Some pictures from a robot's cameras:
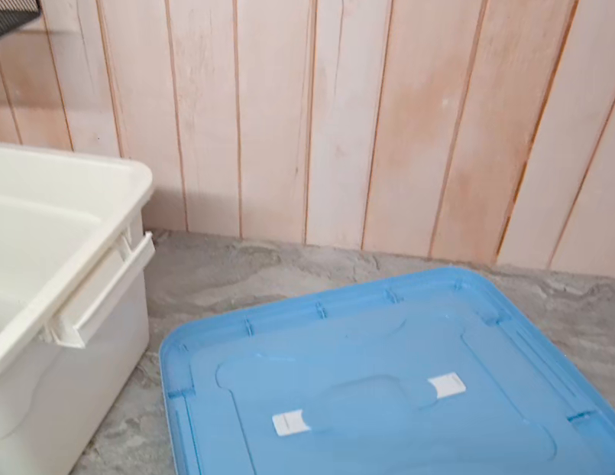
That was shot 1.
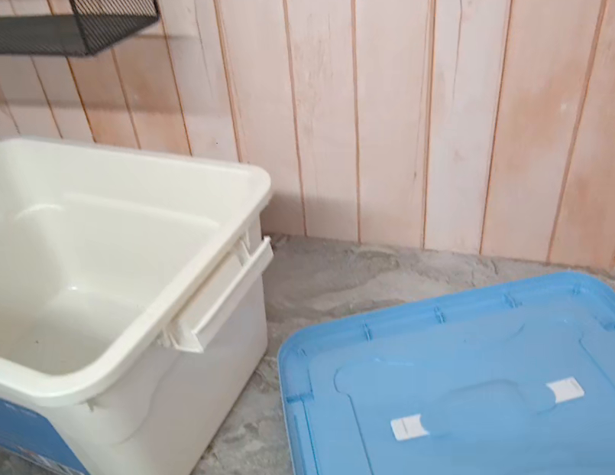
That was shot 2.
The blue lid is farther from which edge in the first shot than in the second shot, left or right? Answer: Right
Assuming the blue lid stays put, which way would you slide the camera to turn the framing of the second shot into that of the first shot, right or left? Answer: Right
